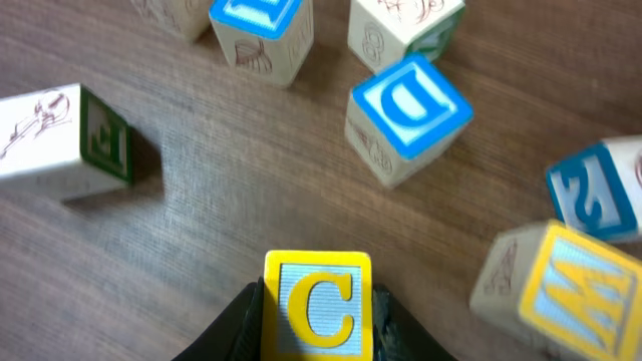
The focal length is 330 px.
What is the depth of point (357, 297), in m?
0.088
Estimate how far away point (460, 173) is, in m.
0.129
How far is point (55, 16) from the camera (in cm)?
15.6
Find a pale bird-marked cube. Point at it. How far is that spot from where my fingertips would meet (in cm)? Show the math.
Where the fingertips would meet: pixel (317, 299), depth ≈ 9.5 cm
Pale bird-marked cube: pixel (65, 154), depth ≈ 10.2 cm
Ahead = object depth - fingertip depth = 10.2 - 9.5 = 0.7 cm
Right of the fingertips ≈ -8.0 cm
Down from the fingertips ≈ -4.3 cm
Distance = √(ahead² + right² + down²) = √(0.7² + (-8.0)² + (-4.3)²) = 9.1 cm
